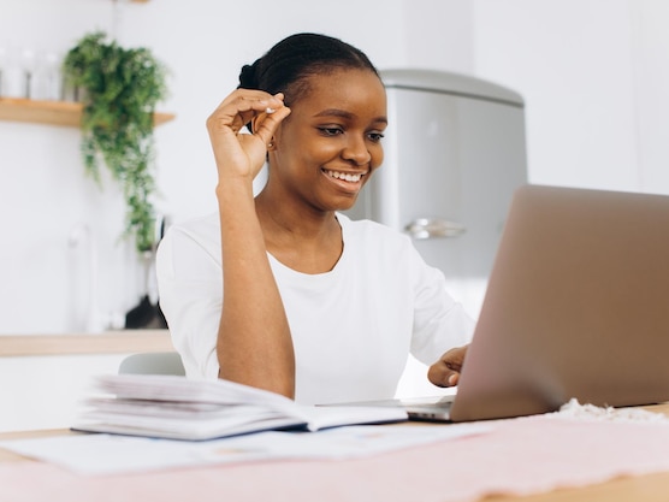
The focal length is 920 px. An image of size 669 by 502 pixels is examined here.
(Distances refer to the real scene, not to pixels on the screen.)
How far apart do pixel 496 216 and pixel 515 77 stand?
25.1 inches

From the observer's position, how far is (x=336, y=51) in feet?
5.34

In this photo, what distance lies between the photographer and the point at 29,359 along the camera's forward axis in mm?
2401

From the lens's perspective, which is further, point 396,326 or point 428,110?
point 428,110

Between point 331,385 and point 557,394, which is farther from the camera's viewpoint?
point 331,385

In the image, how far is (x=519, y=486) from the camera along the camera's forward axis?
1.81 feet

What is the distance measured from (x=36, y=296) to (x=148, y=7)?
109cm

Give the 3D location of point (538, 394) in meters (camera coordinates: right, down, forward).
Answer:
(0.22, 0.15, 0.98)

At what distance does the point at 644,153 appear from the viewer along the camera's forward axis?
3.77 meters

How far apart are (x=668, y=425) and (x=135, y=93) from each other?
244cm

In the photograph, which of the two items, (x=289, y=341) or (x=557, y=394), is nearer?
(x=557, y=394)

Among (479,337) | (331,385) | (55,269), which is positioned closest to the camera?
(479,337)

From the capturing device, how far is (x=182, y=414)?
0.80 metres

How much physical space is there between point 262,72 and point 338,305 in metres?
0.46

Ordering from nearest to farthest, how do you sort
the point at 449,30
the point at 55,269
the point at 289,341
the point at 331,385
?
the point at 289,341 < the point at 331,385 < the point at 55,269 < the point at 449,30

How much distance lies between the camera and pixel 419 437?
2.39ft

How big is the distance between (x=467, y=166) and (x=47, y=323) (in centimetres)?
155

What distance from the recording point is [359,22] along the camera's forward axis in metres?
3.76

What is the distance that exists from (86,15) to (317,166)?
6.18 ft

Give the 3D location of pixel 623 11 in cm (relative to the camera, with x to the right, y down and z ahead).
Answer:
(118, -98, 378)

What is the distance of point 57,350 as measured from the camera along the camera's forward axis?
2.43 m

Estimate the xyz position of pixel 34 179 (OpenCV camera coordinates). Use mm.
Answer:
(-989, -234, 3037)

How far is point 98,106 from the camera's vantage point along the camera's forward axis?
2960 millimetres
